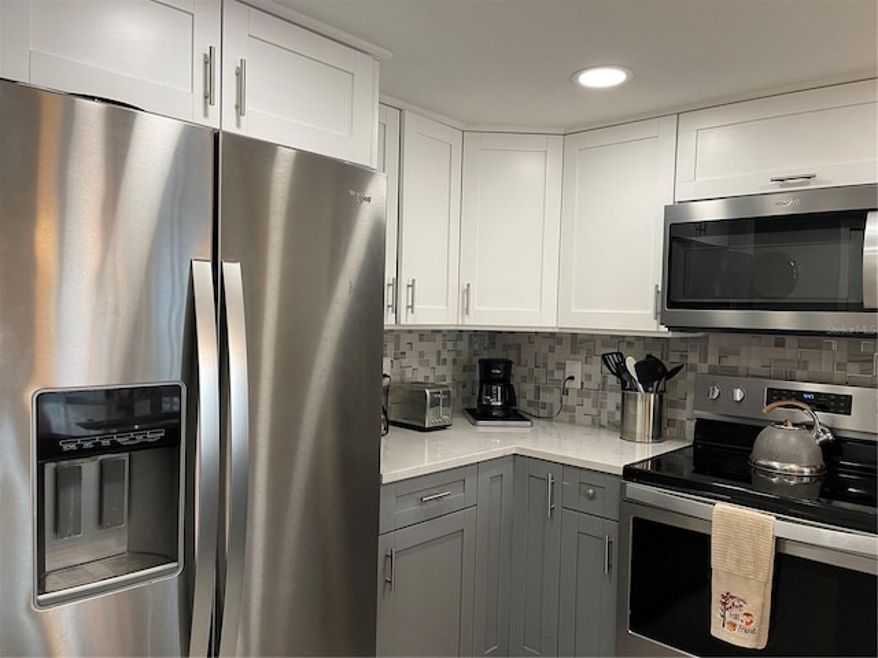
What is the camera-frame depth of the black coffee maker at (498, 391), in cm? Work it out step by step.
Edges: (496, 357), (496, 417)
Real size across the view ≈ 25.6 cm
Apparent size = 417 - 357 = 60 px
Focal length ≈ 660 px
Depth = focal length × real size / apparent size = 660 × 25.6 / 60 = 281.6 cm
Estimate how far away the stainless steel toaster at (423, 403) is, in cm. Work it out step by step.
Edges: (387, 406), (452, 406)
Real size across the view ≈ 25.6 cm
Apparent size = 452 - 387 = 65 px
Depth = focal length × real size / apparent size = 660 × 25.6 / 65 = 259.9 cm
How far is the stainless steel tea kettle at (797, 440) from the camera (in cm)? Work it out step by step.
Edges: (804, 402), (783, 475)
Real size across the view ≈ 23.4 cm
Apparent size = √((804 - 783)² + (475 - 402)²) = 76 px
Depth = focal length × real size / apparent size = 660 × 23.4 / 76 = 203.2 cm
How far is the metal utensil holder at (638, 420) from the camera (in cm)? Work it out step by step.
Edges: (641, 392), (641, 443)
Real size across the view ≈ 19.4 cm
Apparent size = 443 - 392 = 51 px
Depth = focal length × real size / apparent size = 660 × 19.4 / 51 = 251.1 cm
